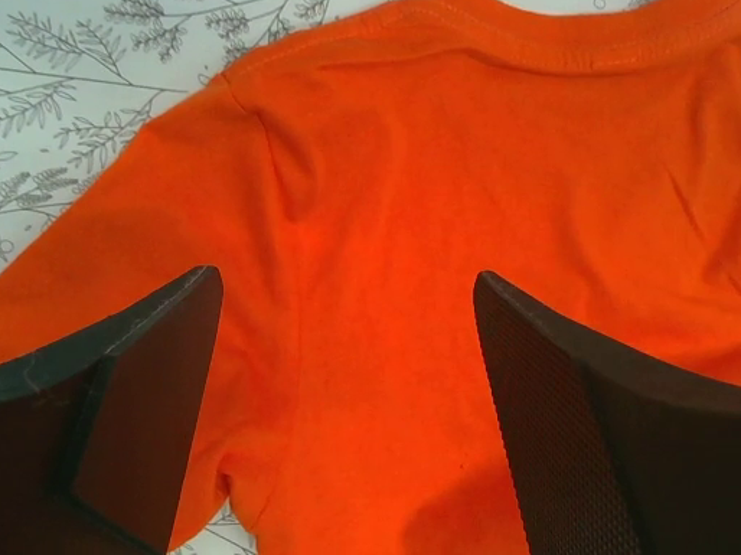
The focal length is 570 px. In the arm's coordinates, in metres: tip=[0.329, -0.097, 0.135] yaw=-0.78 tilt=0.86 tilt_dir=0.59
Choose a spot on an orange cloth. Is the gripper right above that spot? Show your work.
Orange cloth: at (620, 162)
Spot straight below the gripper: (290, 242)
Error right in the image ≈ 0.171 m
Error up in the image ≈ 0.039 m
Image right, in the arm's axes = (cos(yaw), sin(yaw)) = (cos(-0.78), sin(-0.78)) = (0.711, -0.703)
Image up, in the arm's axes = (-sin(yaw), cos(yaw)) = (0.703, 0.711)
Move = error right · image right + error up · image up = 0.171 · (0.711, -0.703) + 0.039 · (0.703, 0.711) = (0.149, -0.092) m
Goal = tip + move = (0.329, -0.097) + (0.149, -0.092) = (0.478, -0.189) m
Distance to move = √(0.149² + (-0.092)²) = 0.175 m
Lined up (within 0.02 m)? 0.175 ≥ 0.02, so no
